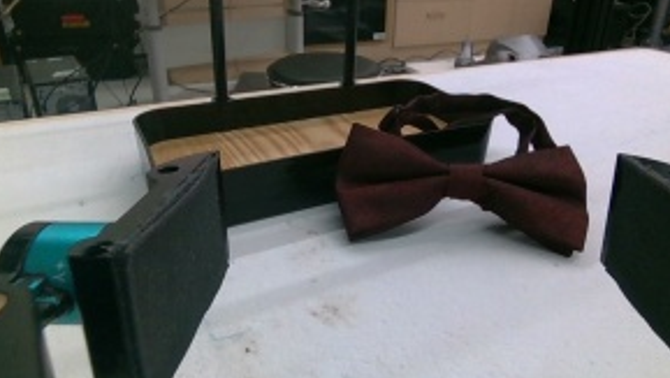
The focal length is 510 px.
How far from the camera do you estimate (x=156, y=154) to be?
11.68 inches

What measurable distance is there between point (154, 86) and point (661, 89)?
5.390 ft

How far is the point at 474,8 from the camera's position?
3.119 metres

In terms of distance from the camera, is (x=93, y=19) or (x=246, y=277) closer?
(x=246, y=277)

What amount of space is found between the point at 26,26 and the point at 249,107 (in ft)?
8.359

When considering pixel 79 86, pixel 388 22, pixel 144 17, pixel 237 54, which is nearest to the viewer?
pixel 79 86

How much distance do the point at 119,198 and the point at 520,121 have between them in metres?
0.233

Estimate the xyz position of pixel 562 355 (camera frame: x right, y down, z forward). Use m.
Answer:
(0.080, 0.059, 0.175)

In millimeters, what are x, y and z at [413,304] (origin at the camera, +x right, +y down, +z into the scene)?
(31, 45, 199)

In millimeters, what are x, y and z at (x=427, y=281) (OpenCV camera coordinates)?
(39, 39, 211)

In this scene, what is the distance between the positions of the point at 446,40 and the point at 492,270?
3153mm

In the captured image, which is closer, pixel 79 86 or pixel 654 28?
pixel 79 86

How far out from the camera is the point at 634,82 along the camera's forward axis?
489 millimetres

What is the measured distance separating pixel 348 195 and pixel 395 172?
2.5 centimetres

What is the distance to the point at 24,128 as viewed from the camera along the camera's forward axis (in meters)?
0.353

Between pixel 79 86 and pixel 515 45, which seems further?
pixel 515 45

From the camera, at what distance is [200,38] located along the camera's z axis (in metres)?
1.830

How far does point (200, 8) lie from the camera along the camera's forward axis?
7.791 ft

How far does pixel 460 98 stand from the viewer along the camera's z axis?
11.63 inches

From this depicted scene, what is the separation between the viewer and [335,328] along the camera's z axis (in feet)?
0.619

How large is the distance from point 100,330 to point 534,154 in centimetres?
22.2

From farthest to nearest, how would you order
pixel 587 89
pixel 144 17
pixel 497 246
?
pixel 144 17, pixel 587 89, pixel 497 246

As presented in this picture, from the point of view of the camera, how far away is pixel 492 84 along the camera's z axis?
471mm
